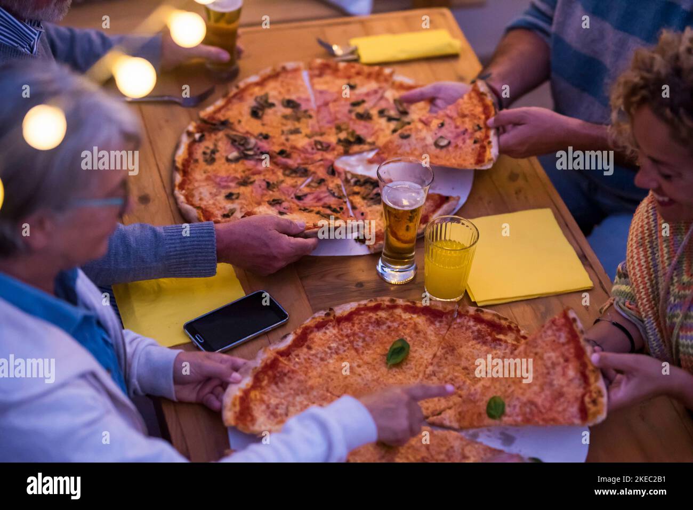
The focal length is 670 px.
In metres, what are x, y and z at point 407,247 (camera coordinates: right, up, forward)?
(0.20, 0.02, 2.23)

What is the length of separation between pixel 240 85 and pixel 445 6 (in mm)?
2446

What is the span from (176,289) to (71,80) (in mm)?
980

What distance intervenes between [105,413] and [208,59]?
2.11m

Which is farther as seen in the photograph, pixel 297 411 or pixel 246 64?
pixel 246 64

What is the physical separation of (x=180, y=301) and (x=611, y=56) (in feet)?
6.98

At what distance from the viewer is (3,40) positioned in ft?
7.48

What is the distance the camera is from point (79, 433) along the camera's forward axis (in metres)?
1.38

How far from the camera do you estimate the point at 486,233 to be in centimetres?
246

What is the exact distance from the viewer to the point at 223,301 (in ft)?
7.19

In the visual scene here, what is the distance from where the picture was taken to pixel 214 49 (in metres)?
3.09

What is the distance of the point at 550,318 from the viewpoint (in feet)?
6.61

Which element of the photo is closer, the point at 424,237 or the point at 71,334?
the point at 71,334

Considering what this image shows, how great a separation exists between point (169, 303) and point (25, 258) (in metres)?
0.77

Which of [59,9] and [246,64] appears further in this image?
[246,64]

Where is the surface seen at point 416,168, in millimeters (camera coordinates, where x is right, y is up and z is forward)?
(245, 304, 2359)

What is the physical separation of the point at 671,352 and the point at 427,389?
849 millimetres

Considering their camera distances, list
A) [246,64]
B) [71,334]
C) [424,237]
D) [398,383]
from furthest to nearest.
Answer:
[246,64], [424,237], [398,383], [71,334]

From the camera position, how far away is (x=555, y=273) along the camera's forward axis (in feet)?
7.50

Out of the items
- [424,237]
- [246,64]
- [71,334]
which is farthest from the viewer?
[246,64]

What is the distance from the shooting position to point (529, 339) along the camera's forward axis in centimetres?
196

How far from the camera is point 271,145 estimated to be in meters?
2.89

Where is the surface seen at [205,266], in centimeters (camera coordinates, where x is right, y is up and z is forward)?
(-46, -4, 220)
